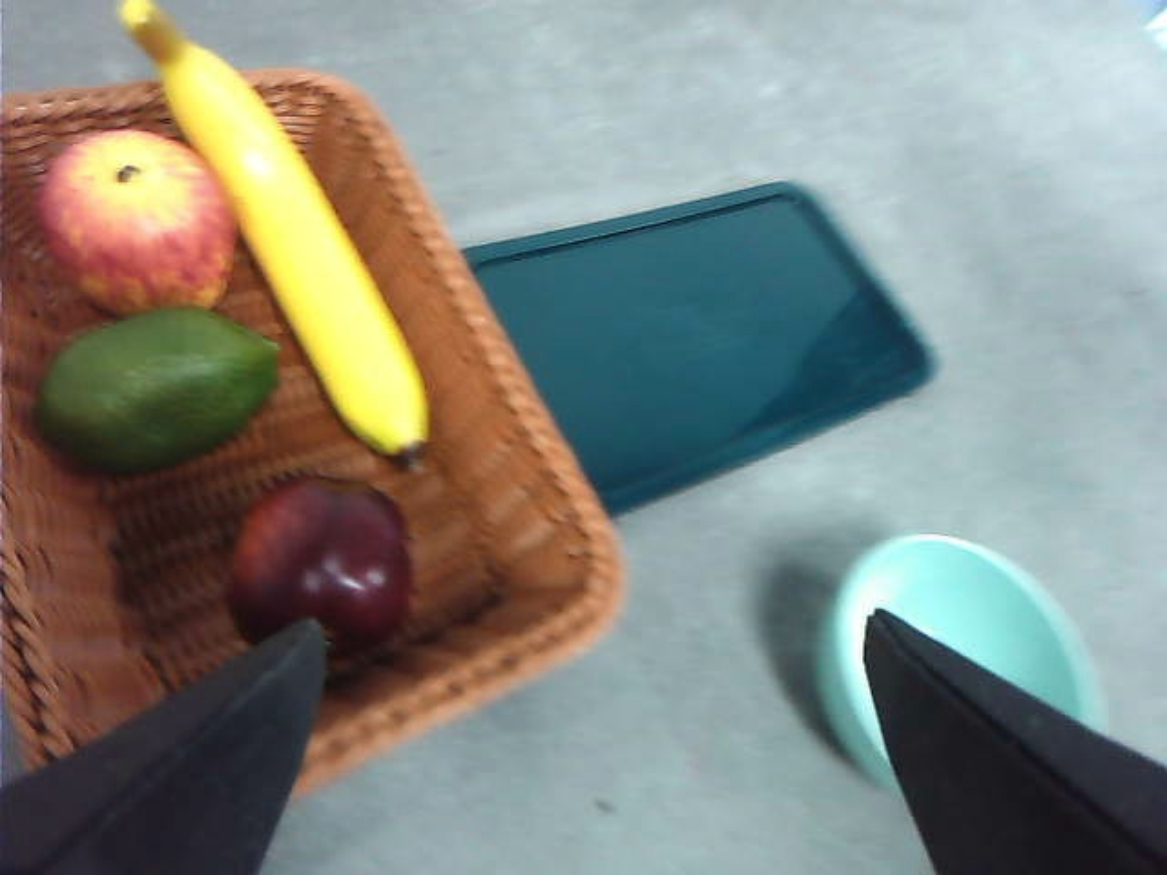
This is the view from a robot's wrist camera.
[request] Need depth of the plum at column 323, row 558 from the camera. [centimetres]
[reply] Around 28.5 cm
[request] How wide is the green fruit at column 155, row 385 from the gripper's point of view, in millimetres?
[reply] Around 56 mm
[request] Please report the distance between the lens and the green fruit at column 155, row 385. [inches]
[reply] Around 11.9 in
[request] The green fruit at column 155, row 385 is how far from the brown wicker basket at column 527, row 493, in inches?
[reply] Around 5.6 in
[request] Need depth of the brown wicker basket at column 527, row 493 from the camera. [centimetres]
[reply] Around 33.5 cm
